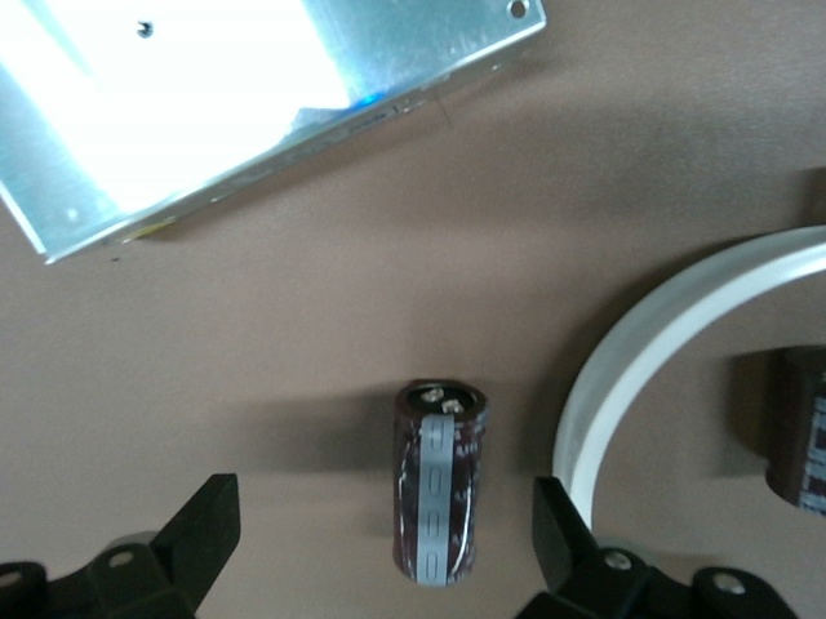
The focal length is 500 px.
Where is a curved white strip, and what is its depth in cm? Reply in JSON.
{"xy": [744, 271], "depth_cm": 13.7}
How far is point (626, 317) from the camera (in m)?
0.16
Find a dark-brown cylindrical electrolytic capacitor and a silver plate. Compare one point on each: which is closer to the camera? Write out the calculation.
Dark-brown cylindrical electrolytic capacitor: pixel (440, 413), depth ≈ 15.1 cm
Silver plate: pixel (145, 108), depth ≈ 11.2 cm
Depths: 11.2 < 15.1
Answer: silver plate
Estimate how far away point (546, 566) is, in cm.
13.6
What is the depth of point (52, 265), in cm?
16.3
